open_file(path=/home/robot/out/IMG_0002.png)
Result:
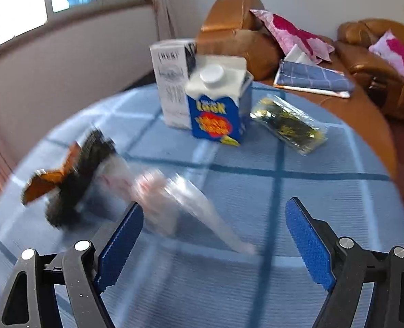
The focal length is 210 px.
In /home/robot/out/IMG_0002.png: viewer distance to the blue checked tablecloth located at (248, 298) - 0.14 m
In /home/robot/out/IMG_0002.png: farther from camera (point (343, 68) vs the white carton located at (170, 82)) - point (343, 68)
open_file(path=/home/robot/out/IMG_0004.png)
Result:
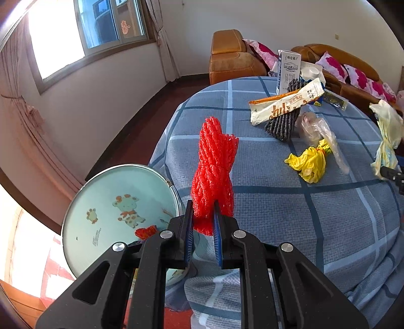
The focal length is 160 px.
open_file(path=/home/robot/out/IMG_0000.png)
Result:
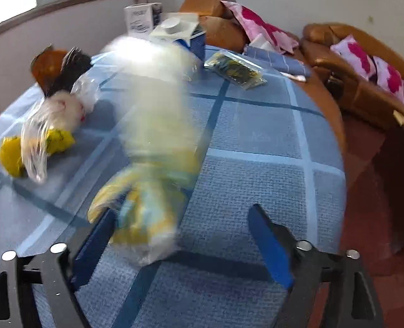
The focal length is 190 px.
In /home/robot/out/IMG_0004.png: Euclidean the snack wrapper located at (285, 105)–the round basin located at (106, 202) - 0.38 m
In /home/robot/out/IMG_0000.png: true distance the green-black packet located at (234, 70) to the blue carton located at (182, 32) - 0.11 m
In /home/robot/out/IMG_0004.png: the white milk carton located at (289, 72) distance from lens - 0.30 m
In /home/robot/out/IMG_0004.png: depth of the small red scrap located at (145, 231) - 0.36 m
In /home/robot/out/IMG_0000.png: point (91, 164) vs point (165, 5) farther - point (165, 5)
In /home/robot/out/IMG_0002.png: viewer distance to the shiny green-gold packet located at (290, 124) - 0.27 m
